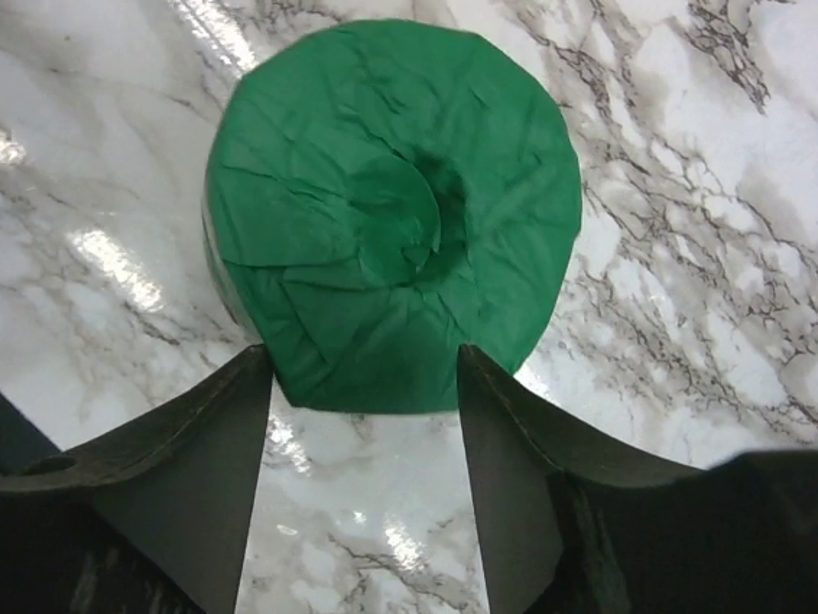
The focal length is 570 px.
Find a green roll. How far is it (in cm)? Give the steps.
Position in the image: (389, 218)
Endpoints: (392, 19), (392, 413)
Apparent span = 413 − 19 = 394 px
True span ≈ 10.2 cm
Distance from the camera = focal length × true span / apparent span = 570 × 10.2 / 394 = 14.8 cm
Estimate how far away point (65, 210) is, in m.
0.244
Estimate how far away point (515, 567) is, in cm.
8.7
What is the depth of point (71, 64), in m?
0.237
